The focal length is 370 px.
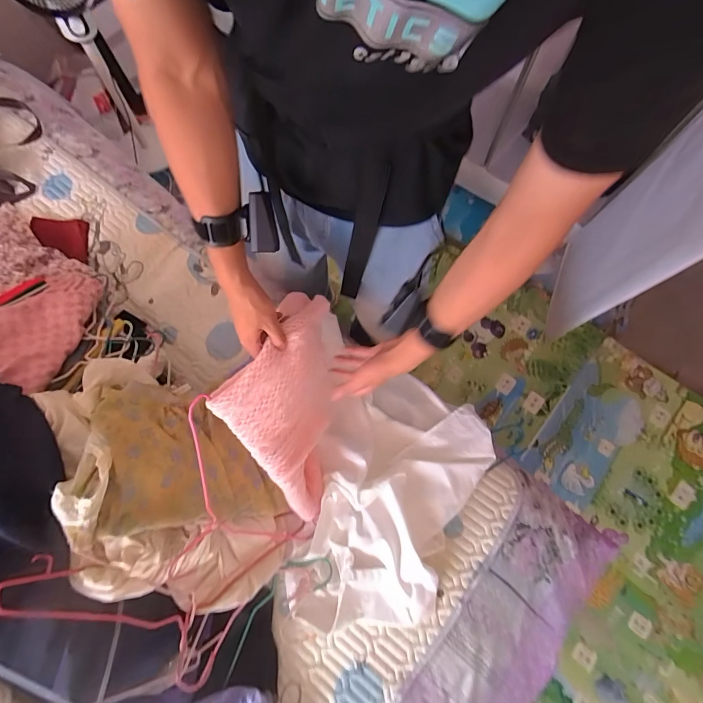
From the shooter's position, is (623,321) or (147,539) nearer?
(147,539)

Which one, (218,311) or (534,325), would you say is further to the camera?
(534,325)

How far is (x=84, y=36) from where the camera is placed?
1.08 meters

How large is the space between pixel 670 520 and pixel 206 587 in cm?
127.4

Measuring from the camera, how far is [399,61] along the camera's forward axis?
0.25 meters

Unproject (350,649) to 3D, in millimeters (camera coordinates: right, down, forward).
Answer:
(-1, 540, 678)

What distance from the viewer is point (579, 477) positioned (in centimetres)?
115.6

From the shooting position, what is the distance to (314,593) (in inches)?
27.27

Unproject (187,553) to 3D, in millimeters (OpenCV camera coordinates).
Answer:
(-253, 310, 577)

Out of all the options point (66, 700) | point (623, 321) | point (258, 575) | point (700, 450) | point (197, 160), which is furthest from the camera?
point (623, 321)

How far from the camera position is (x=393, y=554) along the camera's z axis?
0.68 metres

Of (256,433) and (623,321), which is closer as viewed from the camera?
(256,433)

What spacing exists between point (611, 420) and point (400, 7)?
1351 mm

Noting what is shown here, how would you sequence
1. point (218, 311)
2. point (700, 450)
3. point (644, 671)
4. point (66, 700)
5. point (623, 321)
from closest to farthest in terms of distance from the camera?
point (66, 700)
point (218, 311)
point (644, 671)
point (700, 450)
point (623, 321)

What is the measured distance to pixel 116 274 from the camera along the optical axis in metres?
0.91

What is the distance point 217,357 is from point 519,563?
2.441ft

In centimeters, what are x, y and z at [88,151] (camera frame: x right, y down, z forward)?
(-70.9, -53.9, 101.0)

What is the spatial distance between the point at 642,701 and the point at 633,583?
0.26m

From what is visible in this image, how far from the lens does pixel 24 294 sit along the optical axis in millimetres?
751

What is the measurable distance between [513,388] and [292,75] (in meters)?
1.15

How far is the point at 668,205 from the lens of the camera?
802mm

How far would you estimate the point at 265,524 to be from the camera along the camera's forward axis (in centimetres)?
67.8

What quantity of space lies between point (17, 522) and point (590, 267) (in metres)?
1.27
